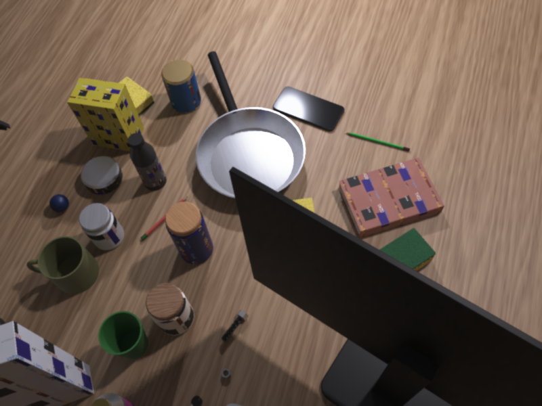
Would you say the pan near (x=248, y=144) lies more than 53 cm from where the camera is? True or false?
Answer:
true
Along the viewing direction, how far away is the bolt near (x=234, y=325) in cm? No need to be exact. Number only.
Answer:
102
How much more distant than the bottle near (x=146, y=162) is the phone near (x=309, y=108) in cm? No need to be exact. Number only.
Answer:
17
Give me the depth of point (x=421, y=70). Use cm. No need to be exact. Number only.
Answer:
131
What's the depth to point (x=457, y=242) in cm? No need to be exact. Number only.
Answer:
109
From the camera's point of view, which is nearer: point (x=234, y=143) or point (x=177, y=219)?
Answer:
point (x=177, y=219)
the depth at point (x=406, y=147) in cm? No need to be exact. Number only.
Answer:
120
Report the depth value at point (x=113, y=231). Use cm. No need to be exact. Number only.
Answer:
108
